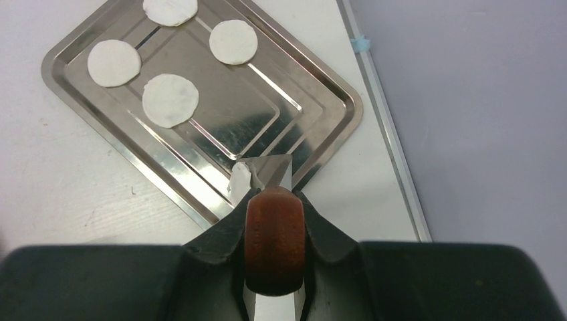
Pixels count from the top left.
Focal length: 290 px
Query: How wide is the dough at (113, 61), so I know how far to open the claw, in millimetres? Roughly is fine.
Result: approx. 66 mm
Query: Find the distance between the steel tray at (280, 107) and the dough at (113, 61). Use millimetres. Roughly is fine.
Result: approx. 222 mm
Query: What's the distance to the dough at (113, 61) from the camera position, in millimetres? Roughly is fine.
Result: approx. 369 mm
